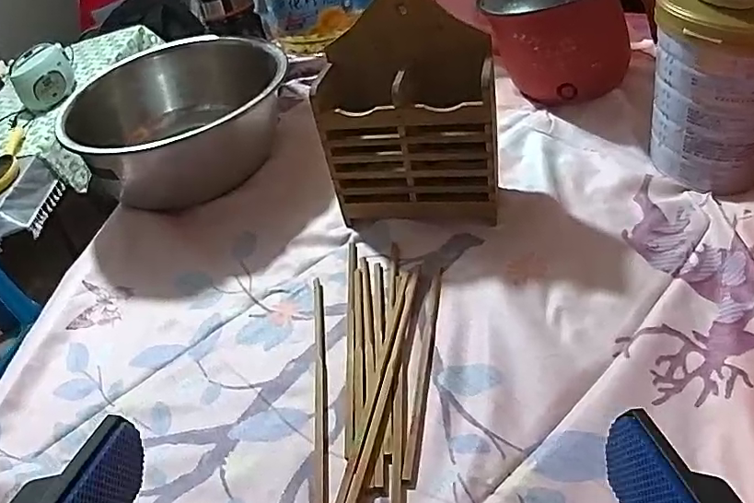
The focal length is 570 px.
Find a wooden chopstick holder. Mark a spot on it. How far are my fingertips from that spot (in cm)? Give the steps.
Where the fingertips would meet: at (380, 413), depth ≈ 12.9 cm
Wooden chopstick holder: at (408, 130), depth ≈ 44.8 cm
Forward = object depth - fingertip depth = 44.8 - 12.9 = 31.9 cm
Right of the fingertips ≈ 2.5 cm
Down from the fingertips ≈ -13.9 cm
Distance = √(forward² + right² + down²) = √(31.9² + 2.5² + (-13.9)²) = 34.9 cm
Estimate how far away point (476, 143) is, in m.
0.445
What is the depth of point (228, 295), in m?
0.487
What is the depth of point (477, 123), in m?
0.433
